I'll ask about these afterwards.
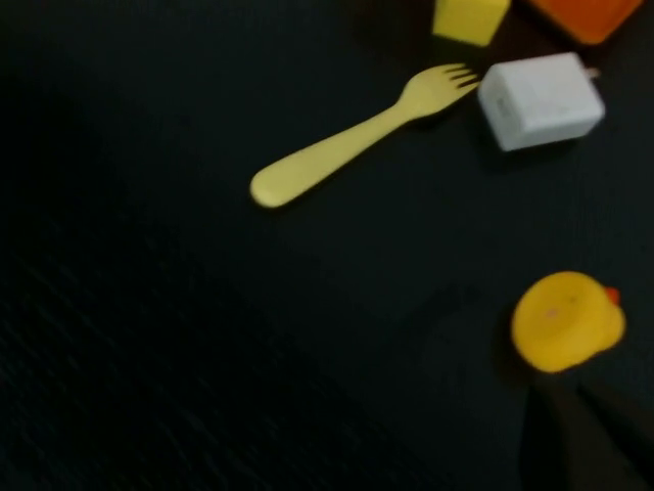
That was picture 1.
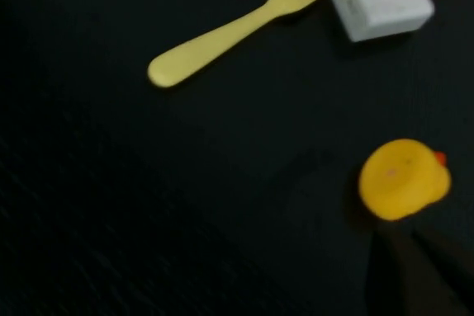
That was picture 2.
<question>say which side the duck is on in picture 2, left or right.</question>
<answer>right</answer>
